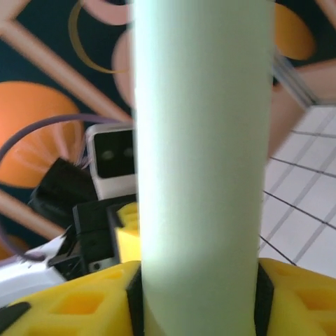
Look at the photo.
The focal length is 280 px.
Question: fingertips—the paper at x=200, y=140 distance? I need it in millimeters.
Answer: 50

